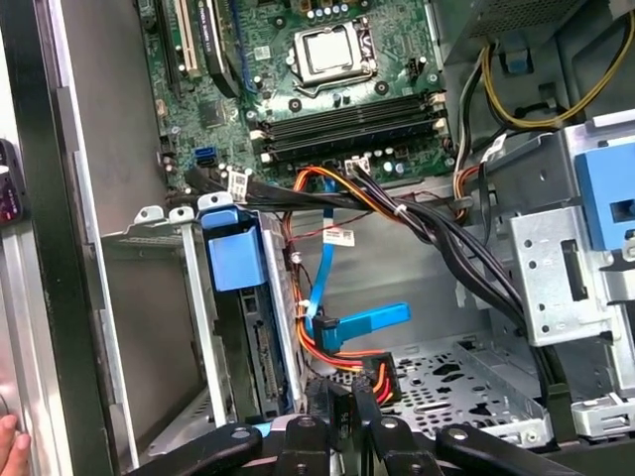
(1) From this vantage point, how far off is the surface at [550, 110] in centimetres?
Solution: Approximately 33.2 cm.
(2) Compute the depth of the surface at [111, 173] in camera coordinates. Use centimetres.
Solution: Approximately 25.0 cm.
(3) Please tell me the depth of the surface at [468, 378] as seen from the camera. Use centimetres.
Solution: Approximately 26.5 cm.
